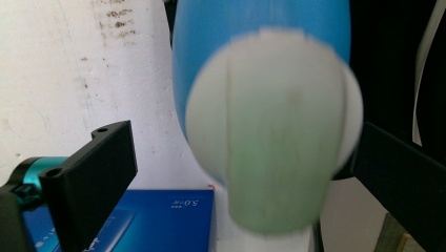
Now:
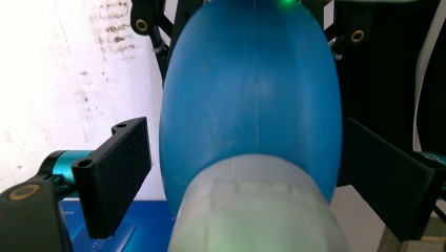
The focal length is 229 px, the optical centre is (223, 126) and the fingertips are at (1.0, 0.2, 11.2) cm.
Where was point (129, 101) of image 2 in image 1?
[130, 88]
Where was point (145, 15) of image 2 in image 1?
out of view
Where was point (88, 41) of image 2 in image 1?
[89, 26]
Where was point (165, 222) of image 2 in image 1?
[165, 209]
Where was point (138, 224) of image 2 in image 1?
[137, 211]
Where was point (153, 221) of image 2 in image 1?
[152, 208]
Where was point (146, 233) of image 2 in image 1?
[146, 220]
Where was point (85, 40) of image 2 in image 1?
[86, 25]
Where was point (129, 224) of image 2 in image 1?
[128, 211]
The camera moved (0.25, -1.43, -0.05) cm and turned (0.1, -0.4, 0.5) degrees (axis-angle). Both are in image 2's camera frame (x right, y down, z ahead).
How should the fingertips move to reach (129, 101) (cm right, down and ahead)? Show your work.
Same point in image 1: (130, 88)
Lens distortion: small
Corrected for the turn = (130, 88) rotated by (-0.1, 0.4, -0.5) degrees = (132, 89)
Shift in y = 89 - 101 = -12 px
Pixels from centre = 89 - 126 = -37 px
Depth = (focal length × move down - pixels from centre × move ahead) / shift = (229 × (-1.43) - (-37) × (-0.05)) / (-12) = (-327.47 - 1.85) / (-12) = -329.32 / (-12) = 27.4 cm
Right of the camera = (x - centre x) × depth / focal length = (129 - 223) × 27.4 / 229 = -11.2 cm
Down from the camera = (y - centre y) × depth / focal length = (101 - 126) × 27.4 / 229 = -3.0 cm
Offset = (right, down, depth) - fingertips = (-11.2, -3.0, 27.4) - (1.0, 0.2, 11.2) = (-12.2, -3.2, 16.2) cm
Is that point where the fingertips would close? no
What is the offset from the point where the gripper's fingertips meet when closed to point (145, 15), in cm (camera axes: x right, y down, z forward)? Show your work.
Same point in image 1: out of view, so can't triangulate
Depth by eye ≈ 12.4 cm
Right of the camera = (x - centre x) × depth / focal length = (145 - 223) × 12.4 / 229 = -4.2 cm
Down from the camera = (y - centre y) × depth / focal length = (15 - 126) × 12.4 / 229 = -6.0 cm
Offset = (right, down, depth) - fingertips = (-4.2, -6.0, 12.4) - (1.0, 0.2, 11.2) = (-5.2, -6.2, 1.2) cm
Is that point where the fingertips would close? no
